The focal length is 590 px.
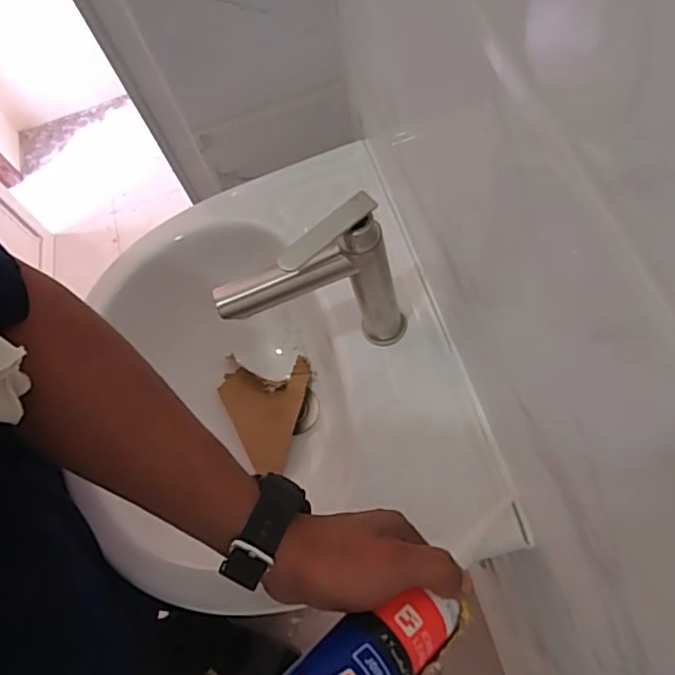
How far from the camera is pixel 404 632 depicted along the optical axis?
0.332 meters

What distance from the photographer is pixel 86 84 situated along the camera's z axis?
5.453 feet

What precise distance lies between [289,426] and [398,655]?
1.092 feet

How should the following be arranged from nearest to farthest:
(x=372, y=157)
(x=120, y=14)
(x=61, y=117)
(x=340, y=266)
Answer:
1. (x=340, y=266)
2. (x=120, y=14)
3. (x=372, y=157)
4. (x=61, y=117)

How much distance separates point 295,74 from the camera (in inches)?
24.08

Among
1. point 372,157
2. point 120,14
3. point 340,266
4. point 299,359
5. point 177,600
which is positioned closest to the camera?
point 340,266

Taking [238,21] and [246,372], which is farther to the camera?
[246,372]

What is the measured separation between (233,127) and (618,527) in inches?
21.34

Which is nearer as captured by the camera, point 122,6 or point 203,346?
point 122,6

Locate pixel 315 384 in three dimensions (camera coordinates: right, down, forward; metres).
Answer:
(-0.024, 0.052, 0.655)

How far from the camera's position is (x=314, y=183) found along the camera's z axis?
1.947ft

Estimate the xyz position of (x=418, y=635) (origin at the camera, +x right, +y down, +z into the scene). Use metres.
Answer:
(0.044, 0.165, 0.335)

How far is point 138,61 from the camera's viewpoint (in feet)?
1.838

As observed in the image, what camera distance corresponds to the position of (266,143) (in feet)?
2.188

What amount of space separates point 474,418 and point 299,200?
0.277 meters

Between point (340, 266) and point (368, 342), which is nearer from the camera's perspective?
point (340, 266)

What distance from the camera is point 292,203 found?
1.945ft

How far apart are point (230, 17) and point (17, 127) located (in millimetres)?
1597

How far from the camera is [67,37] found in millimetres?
1527

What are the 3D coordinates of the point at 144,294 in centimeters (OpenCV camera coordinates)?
(-20.3, -4.6, 61.2)

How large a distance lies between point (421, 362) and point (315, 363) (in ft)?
0.595

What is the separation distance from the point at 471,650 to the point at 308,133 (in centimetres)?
97.8

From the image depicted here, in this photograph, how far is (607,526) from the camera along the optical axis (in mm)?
275
